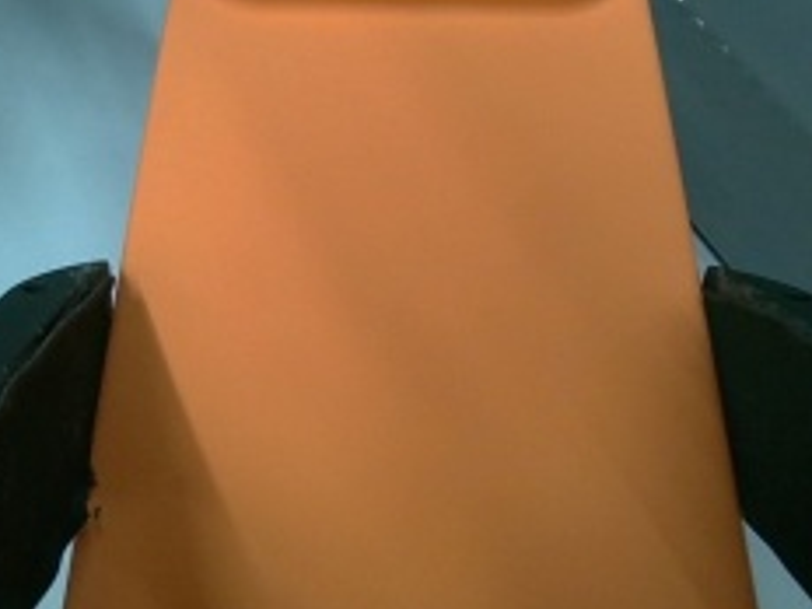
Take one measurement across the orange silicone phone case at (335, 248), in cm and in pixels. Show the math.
Physical span ≈ 6.2 cm
Endpoints: (127, 248), (691, 248)
Apparent span = 691 − 127 = 564 px
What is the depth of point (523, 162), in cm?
8.8
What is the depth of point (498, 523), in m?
0.071
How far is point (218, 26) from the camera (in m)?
0.099
